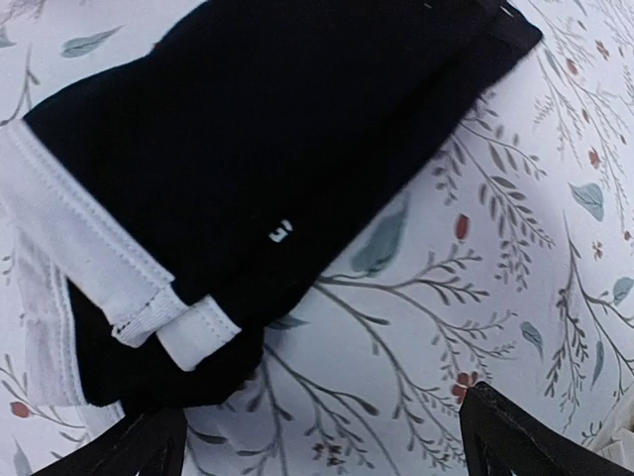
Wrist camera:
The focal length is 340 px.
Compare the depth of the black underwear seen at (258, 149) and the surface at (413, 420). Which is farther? My answer is the surface at (413, 420).
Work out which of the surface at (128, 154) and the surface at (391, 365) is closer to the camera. It looks like the surface at (128, 154) is nearer.
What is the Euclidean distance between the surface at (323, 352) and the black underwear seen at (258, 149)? I'd say 2.6 inches.
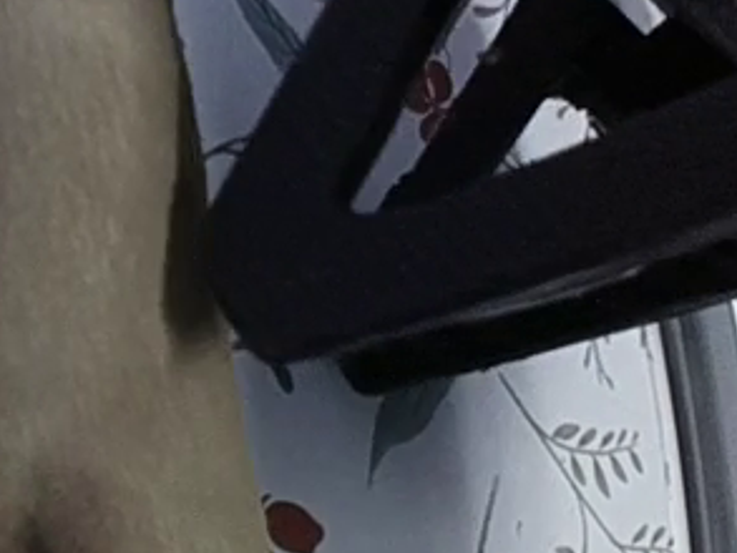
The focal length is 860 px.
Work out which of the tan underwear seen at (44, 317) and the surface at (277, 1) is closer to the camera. It looks like the tan underwear seen at (44, 317) is nearer.
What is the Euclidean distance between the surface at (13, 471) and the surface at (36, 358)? I'd say 0.5 inches.
